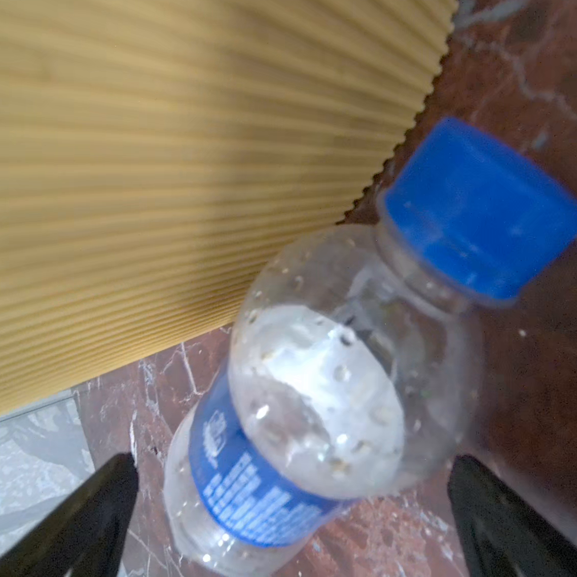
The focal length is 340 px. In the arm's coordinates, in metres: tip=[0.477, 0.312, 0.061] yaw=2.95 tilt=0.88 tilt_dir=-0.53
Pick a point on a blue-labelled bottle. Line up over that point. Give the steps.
Blue-labelled bottle: pixel (333, 413)
Going straight down, the gripper lands at: (284, 471)
Offset right in the image ≈ 0.021 m
Offset up in the image ≈ 0.029 m
Image right, in the arm's axes = (cos(yaw), sin(yaw)) = (cos(2.95), sin(2.95)) = (-0.982, 0.190)
Image up, in the arm's axes = (-sin(yaw), cos(yaw)) = (-0.190, -0.982)
Move = offset right × image right + offset up × image up = 0.021 × (-0.982, 0.190) + 0.029 × (-0.190, -0.982) = (-0.026, -0.024) m
Target = tip + move = (0.477, 0.312) + (-0.026, -0.024) = (0.451, 0.288) m
Length of the move = √((-0.026)² + (-0.024)²) = 0.035 m
Lined up to begin with (within 0.02 m)? 0.035 ≥ 0.02, so no
